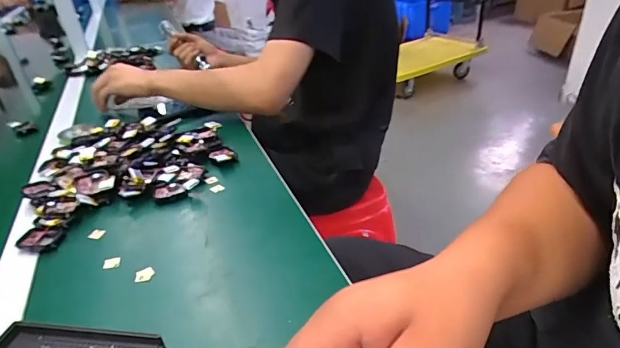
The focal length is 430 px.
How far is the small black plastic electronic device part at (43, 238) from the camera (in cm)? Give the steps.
Endpoints: (16, 241), (62, 241)
Real span ≈ 5.2 cm
Span in pixels = 62 − 16 = 46 px
Depth = focal length × real span / span in pixels = 430 × 5.2 / 46 = 48.6 cm
